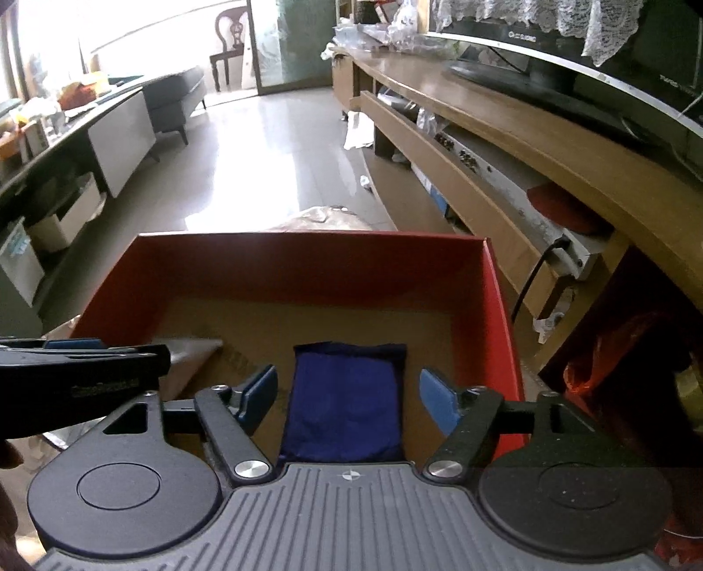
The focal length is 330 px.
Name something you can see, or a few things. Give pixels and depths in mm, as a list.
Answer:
- dark blue snack packet (345,402): 191 mm
- long wooden TV bench (505,145): 254 mm

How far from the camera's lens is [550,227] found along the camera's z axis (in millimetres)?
262

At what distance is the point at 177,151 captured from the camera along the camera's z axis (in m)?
1.343

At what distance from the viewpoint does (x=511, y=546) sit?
3.4 centimetres

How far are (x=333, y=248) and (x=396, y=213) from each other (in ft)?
1.452

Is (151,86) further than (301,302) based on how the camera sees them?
Yes

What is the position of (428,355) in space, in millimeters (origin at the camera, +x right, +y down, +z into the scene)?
(54, 40, 225)

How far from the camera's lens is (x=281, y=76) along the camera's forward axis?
2.056 meters

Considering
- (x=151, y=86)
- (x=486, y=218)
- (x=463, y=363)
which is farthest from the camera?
(x=151, y=86)

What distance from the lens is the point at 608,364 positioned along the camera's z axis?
23.9 cm

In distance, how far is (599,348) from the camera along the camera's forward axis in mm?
247

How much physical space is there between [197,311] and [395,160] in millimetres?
672

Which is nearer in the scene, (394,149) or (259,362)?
(259,362)

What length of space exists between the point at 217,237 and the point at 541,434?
228 millimetres

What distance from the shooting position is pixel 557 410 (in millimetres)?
78

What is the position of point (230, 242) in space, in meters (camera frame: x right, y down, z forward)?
(-0.088, -0.040, 0.226)

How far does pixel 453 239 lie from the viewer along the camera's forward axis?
7.99 inches

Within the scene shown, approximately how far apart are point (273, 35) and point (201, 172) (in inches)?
62.79
